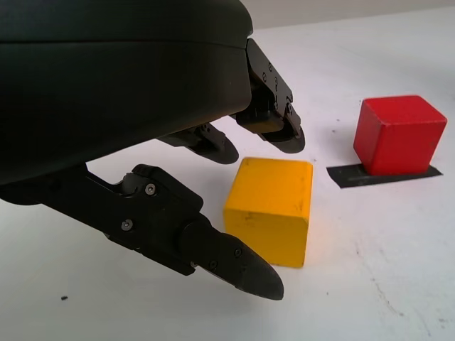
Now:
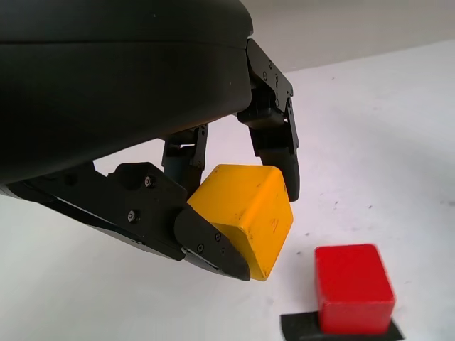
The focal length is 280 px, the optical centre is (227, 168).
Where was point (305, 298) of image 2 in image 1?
[348, 157]
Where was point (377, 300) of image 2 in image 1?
[431, 121]
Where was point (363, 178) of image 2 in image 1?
[381, 81]
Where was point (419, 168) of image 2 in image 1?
[429, 73]
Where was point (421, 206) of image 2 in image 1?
[437, 97]
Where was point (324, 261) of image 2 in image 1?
[374, 105]
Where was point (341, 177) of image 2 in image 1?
[361, 81]
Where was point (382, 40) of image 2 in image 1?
out of view
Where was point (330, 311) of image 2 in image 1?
[387, 138]
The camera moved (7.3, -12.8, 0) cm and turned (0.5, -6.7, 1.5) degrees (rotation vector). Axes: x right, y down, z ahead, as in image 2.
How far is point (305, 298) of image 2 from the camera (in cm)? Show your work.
Match in image 1: (348, 157)
Lens distortion: small
Corrected for the turn = (348, 157) rotated by (-0.5, 6.7, -1.5) degrees = (389, 155)
Parallax in y = 155 - 298 = -143 px
Pixels from centre = 155 - 168 = -13 px
Depth = (focal length * move down - pixels from centre * move ahead) / parallax = (280 * (-12.8) - (-13) * 0) / (-143) = (-3584 - 0) / (-143) = -3584 / (-143) = 25.1 cm
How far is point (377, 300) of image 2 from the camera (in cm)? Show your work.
Match in image 1: (431, 121)
Lens distortion: small
Corrected for the turn = (431, 121) rotated by (-0.5, 6.7, -1.5) degrees = (484, 113)
Parallax in y = 113 - 300 = -187 px
Pixels from centre = 113 - 168 = -55 px
Depth = (focal length * move down - pixels from centre * move ahead) / parallax = (280 * (-12.8) - (-55) * 0) / (-187) = (-3584 - 0) / (-187) = -3584 / (-187) = 19.2 cm
